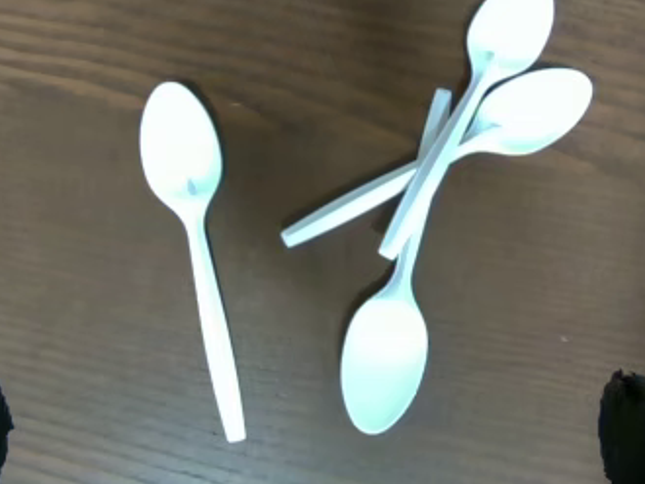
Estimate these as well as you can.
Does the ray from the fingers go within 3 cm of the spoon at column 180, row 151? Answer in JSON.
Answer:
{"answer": false}
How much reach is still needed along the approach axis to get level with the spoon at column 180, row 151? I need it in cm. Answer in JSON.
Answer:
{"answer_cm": 20.8}
